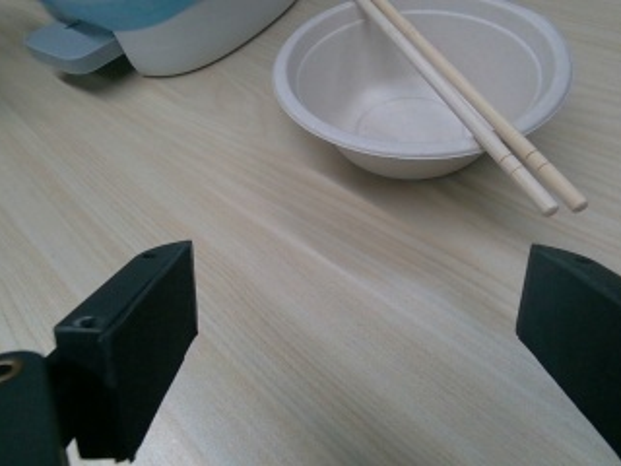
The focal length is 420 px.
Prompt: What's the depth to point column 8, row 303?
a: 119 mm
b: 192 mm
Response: b: 192 mm

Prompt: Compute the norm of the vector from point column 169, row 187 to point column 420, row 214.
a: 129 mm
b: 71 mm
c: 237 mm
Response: a: 129 mm

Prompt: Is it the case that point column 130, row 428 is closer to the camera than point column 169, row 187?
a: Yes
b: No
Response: a: Yes

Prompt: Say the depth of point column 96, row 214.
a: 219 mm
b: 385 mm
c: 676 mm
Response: a: 219 mm

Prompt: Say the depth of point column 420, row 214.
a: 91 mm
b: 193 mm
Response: b: 193 mm

